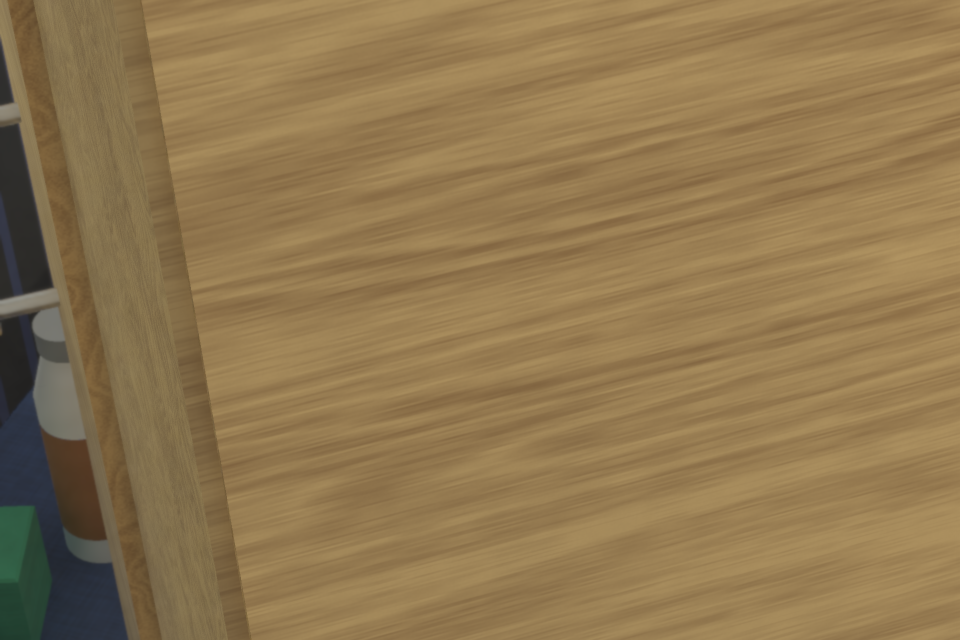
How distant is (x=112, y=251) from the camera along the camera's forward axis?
2.658 feet

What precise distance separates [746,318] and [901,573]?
0.121m

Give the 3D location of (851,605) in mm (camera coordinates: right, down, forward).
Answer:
(110, 84, 805)

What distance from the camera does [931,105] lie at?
701 millimetres

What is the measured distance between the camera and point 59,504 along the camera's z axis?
1321 millimetres

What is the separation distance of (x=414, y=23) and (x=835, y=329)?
166mm

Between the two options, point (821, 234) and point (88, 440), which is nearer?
point (821, 234)

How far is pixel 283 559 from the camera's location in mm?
726

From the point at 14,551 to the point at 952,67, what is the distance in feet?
2.243

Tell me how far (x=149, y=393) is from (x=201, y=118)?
0.605 feet

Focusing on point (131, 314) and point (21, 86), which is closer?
point (131, 314)

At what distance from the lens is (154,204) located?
0.651 metres

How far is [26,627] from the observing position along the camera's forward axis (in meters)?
1.269

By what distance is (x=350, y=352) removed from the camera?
0.691m

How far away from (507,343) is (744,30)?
103 mm

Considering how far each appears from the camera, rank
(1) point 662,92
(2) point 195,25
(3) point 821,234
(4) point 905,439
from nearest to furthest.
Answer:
(2) point 195,25 → (1) point 662,92 → (3) point 821,234 → (4) point 905,439

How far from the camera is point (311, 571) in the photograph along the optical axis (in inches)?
28.80

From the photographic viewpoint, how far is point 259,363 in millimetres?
684

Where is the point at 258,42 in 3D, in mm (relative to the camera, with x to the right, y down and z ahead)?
(-51, -64, 629)

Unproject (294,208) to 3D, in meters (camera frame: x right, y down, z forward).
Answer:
(-0.045, -0.027, 0.660)

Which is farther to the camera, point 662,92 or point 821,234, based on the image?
point 821,234

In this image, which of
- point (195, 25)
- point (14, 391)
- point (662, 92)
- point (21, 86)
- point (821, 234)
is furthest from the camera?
point (14, 391)

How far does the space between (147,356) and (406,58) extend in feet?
0.556
